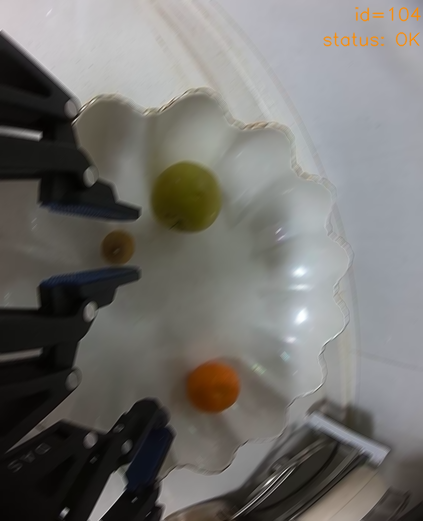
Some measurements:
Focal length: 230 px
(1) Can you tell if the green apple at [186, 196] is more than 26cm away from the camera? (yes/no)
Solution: No.
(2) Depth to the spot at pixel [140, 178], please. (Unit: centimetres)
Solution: Roughly 14.9cm.
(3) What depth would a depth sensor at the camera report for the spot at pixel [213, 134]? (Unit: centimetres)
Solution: Roughly 14.0cm.
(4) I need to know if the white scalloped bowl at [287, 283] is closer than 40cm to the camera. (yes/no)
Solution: Yes.
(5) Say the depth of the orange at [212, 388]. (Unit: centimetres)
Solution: Roughly 16.2cm.
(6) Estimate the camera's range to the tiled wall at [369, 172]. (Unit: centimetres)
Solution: Roughly 13.9cm.
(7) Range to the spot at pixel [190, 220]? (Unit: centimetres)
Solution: Roughly 14.3cm.
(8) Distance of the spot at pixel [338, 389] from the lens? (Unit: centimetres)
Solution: Roughly 27.8cm.
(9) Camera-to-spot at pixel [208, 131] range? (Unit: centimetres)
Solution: Roughly 13.7cm.
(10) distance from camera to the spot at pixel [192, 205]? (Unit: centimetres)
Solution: Roughly 13.6cm.
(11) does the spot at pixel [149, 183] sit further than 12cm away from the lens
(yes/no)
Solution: Yes.
